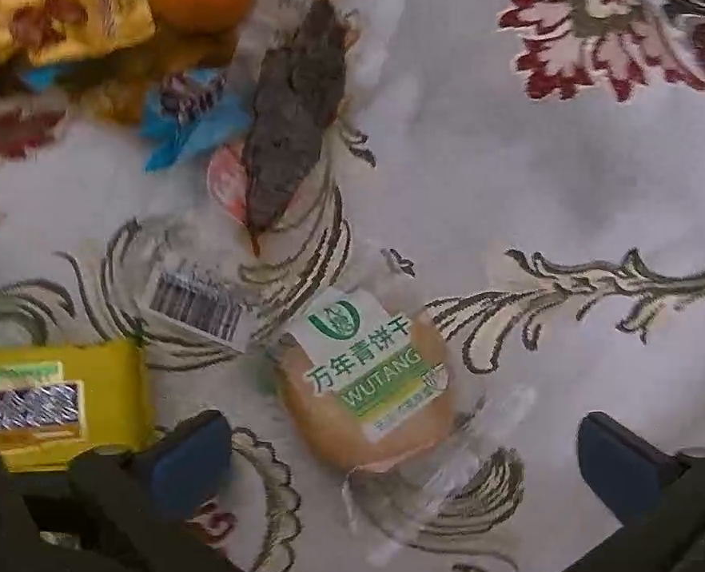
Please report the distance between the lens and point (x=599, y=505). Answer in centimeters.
Approximately 16.2cm.
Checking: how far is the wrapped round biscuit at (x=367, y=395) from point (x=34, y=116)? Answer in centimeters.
I'd say 15.2cm.
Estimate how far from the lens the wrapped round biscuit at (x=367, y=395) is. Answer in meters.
It's roughly 0.154m from the lens.
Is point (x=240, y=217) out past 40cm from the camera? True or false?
false
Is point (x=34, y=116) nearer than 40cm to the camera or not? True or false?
true
